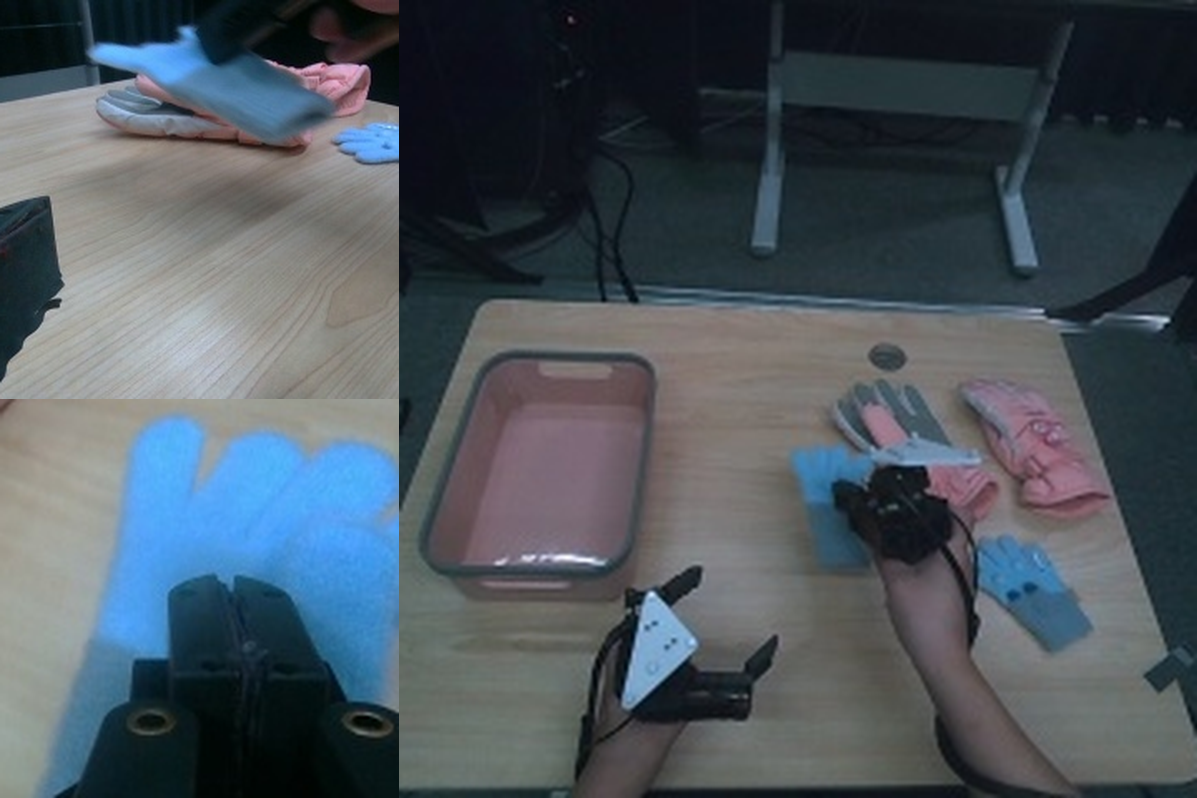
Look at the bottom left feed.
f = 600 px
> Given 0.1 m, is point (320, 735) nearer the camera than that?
Yes
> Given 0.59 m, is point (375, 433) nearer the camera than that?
Yes
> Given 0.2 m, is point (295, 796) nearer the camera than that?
Yes
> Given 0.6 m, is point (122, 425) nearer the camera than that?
Yes
